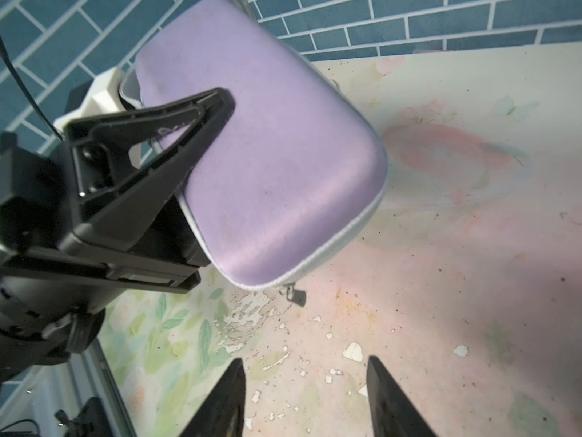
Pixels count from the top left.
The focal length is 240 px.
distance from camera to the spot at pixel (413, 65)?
43.9 centimetres
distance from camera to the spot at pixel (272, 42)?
12.9 centimetres
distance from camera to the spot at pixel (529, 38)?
36.2 centimetres
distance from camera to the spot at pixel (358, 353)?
25.8 centimetres
